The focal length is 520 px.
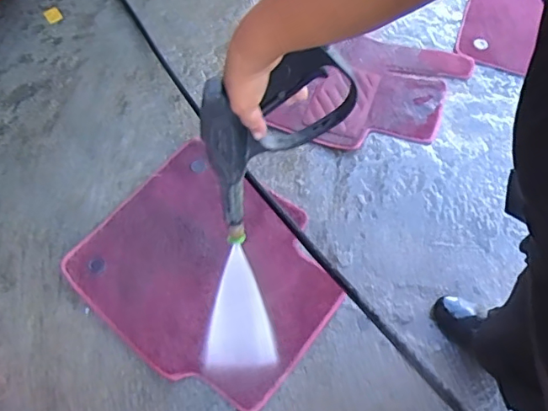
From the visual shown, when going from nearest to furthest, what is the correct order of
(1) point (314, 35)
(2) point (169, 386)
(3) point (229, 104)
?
(1) point (314, 35)
(3) point (229, 104)
(2) point (169, 386)

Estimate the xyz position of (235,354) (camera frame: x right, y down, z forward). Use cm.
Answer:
(-7.8, 30.0, 105.6)

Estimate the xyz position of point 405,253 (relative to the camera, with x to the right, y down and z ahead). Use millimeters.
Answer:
(316, 117, 1239)

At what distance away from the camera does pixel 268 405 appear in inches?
42.43

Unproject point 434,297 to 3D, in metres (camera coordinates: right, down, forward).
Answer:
(0.372, 0.213, 1.187)

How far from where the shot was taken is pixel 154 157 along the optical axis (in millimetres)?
1356

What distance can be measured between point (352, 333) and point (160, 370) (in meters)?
0.421

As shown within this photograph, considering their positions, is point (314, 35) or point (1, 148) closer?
point (314, 35)

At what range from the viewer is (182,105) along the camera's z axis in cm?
142.7

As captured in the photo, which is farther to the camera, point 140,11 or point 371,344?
point 140,11

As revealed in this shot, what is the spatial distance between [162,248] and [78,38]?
0.795 m

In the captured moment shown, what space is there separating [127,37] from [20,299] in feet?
2.627

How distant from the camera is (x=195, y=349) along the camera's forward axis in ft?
3.673

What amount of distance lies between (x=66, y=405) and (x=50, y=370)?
3.21 inches

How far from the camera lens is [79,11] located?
1.683 metres

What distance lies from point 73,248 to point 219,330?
453 millimetres

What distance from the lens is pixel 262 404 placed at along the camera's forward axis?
107.8 cm

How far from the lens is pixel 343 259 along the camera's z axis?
1.232m

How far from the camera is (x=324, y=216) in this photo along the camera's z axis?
4.226 feet

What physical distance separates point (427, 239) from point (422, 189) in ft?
0.460

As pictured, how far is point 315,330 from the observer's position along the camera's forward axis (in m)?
1.153

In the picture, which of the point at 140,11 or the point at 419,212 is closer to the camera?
the point at 419,212

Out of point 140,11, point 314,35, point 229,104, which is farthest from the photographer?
point 140,11
